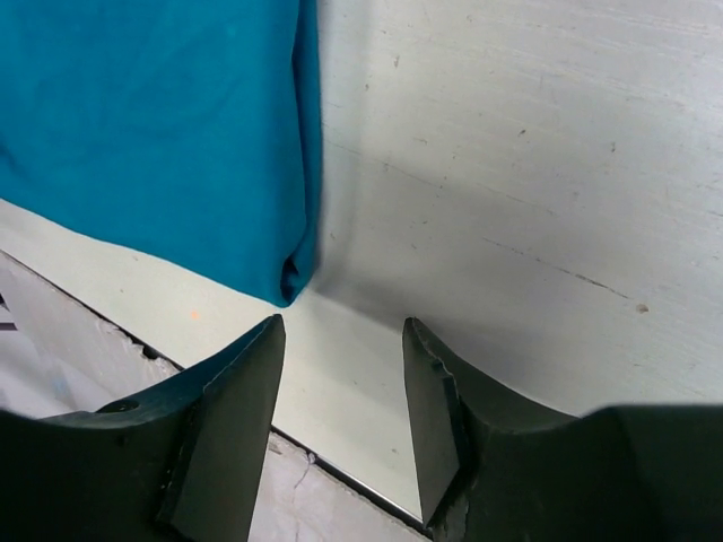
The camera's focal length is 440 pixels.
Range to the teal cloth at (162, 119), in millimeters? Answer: 146
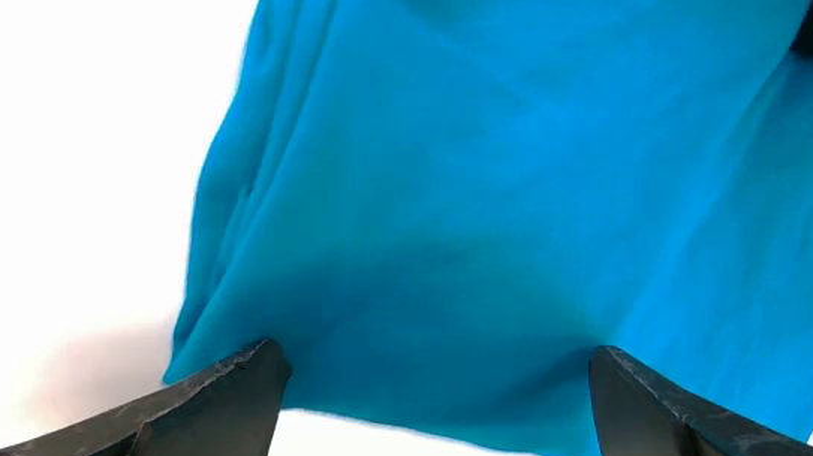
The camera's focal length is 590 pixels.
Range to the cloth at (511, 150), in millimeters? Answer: 146
